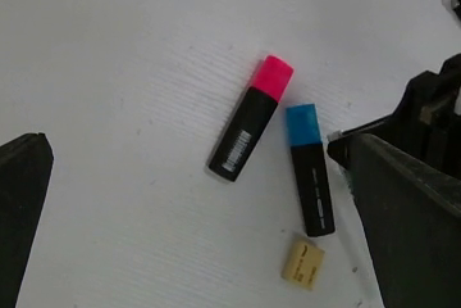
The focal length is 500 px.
- If a printer prints this photo starting from its bottom edge, which of the yellowish eraser or the pink-capped highlighter @ (261, 98) gets printed first?
= the yellowish eraser
- Nudging the yellowish eraser so it sits nearer the image's vertical centre line means moving it which way, left or right?
= left
- Which vertical edge of the frame is not the closest one to the yellowish eraser, right or left?
= left
